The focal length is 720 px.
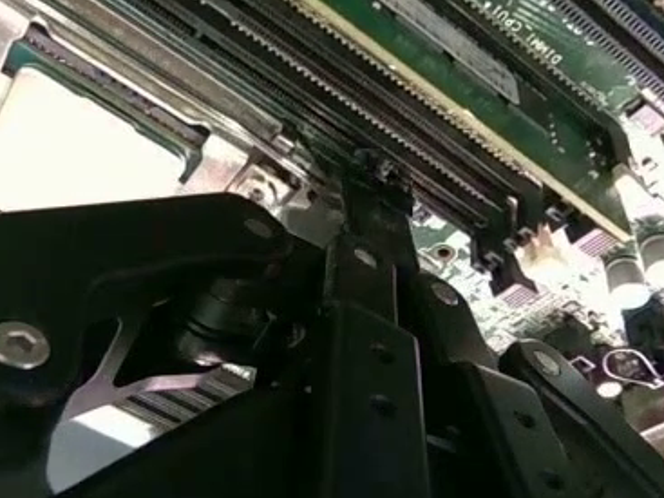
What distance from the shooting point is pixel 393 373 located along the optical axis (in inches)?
3.54

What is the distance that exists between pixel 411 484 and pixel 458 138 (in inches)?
3.31

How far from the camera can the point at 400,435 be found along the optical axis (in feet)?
0.261

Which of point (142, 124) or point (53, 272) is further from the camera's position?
point (142, 124)

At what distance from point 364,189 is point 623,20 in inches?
2.26

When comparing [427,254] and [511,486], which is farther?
[427,254]

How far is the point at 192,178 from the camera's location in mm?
153

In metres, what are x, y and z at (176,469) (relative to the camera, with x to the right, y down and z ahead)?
(-0.016, 0.022, 0.071)

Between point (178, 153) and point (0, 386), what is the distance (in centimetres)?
8.9

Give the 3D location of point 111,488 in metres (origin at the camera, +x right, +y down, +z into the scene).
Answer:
(-0.021, 0.022, 0.066)

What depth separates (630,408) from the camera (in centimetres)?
18.5

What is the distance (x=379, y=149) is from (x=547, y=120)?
0.117 ft

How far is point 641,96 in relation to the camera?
0.134m

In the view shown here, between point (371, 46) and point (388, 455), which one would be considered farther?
point (371, 46)

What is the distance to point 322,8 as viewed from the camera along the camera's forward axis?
9.5cm

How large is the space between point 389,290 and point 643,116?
6.2 centimetres

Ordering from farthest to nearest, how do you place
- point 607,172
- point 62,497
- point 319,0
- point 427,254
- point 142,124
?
1. point 427,254
2. point 142,124
3. point 607,172
4. point 319,0
5. point 62,497

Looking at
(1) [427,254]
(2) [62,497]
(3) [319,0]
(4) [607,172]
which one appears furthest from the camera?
(1) [427,254]

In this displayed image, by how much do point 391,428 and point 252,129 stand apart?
0.275 ft

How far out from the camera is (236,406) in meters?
0.083

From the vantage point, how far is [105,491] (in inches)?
2.57

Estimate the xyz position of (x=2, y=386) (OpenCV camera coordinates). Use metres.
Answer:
(-0.031, 0.013, 0.066)

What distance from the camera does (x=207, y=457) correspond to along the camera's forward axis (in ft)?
0.243
